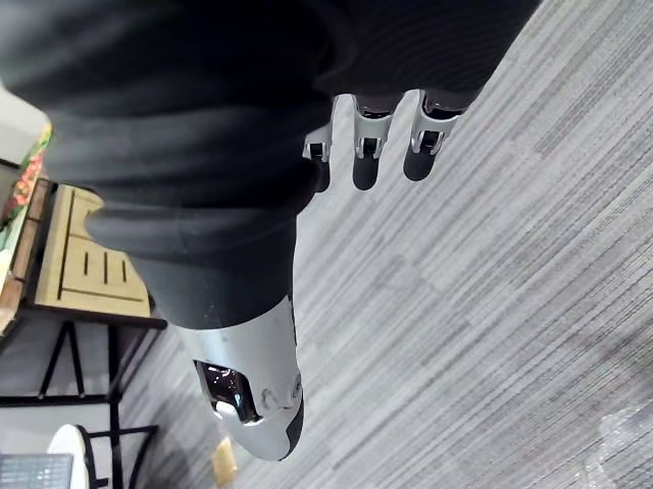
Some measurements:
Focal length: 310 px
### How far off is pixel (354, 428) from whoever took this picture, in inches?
28.9 in from the camera.

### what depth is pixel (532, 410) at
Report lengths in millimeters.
Looks like 519 mm.

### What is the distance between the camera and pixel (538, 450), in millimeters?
About 498 mm.

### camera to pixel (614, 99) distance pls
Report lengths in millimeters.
Approximately 561 mm.

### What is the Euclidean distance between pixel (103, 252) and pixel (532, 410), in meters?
Looks like 2.236 m.

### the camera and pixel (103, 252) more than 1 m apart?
yep

